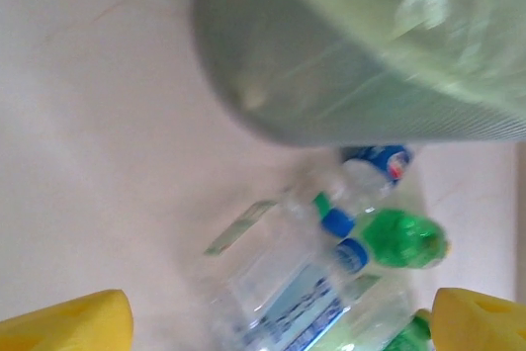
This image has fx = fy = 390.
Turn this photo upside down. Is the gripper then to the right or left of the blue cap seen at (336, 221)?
right
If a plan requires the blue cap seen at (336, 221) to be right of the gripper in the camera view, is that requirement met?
yes
